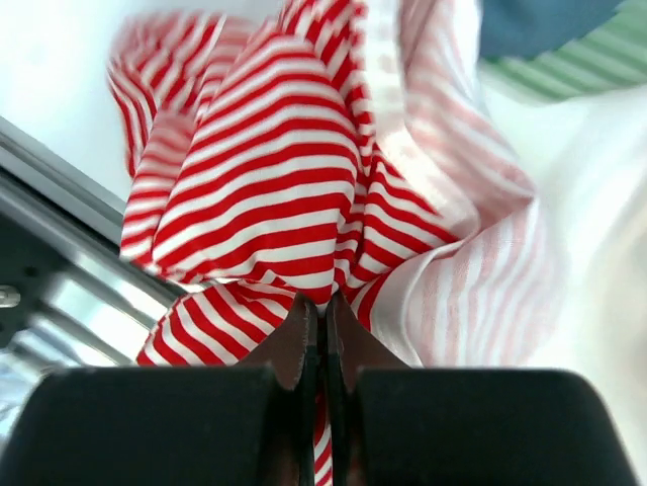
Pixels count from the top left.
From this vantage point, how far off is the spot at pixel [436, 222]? around 6.2 inches
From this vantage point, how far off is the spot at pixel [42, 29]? around 9.0 inches
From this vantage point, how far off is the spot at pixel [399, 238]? around 6.2 inches
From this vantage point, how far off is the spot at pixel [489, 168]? around 6.3 inches
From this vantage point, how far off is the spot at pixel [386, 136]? around 6.2 inches
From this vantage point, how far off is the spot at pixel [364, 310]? around 5.9 inches
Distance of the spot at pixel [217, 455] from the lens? around 1.2 inches
